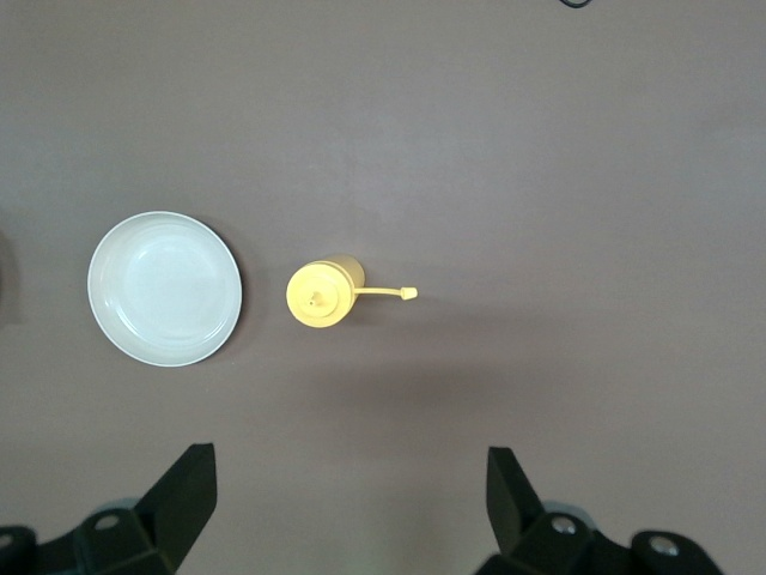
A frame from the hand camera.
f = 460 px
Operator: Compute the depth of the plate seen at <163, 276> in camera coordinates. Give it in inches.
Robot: About 23.8 inches from the camera.
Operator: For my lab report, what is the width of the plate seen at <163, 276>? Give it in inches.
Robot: About 7.8 inches, judging by the image.
